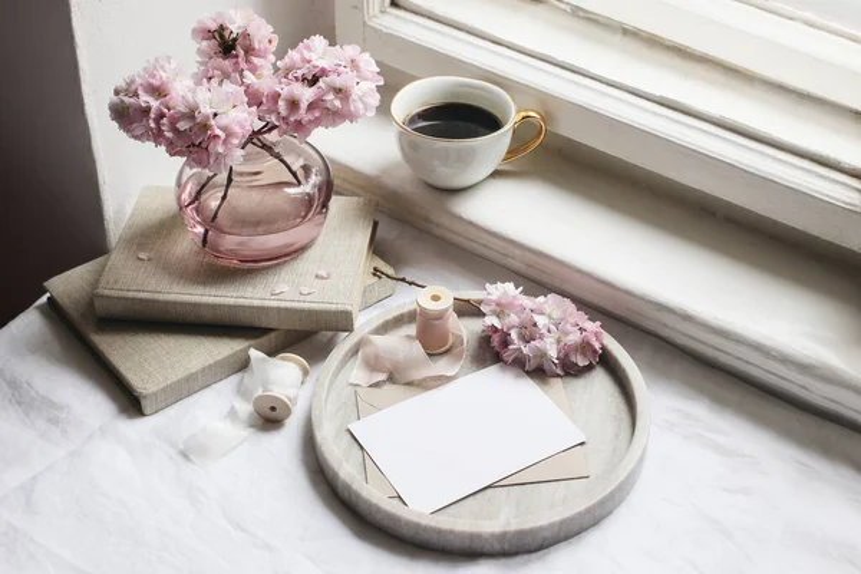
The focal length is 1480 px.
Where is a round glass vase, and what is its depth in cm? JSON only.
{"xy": [259, 204], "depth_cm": 117.9}
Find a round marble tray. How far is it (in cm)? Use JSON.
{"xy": [501, 505], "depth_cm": 103.6}
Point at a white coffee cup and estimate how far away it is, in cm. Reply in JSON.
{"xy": [459, 151], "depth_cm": 120.2}
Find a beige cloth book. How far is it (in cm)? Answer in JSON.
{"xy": [171, 345], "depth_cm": 112.8}
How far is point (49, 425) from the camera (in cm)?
110.2
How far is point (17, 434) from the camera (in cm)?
109.3
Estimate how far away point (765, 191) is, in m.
1.177
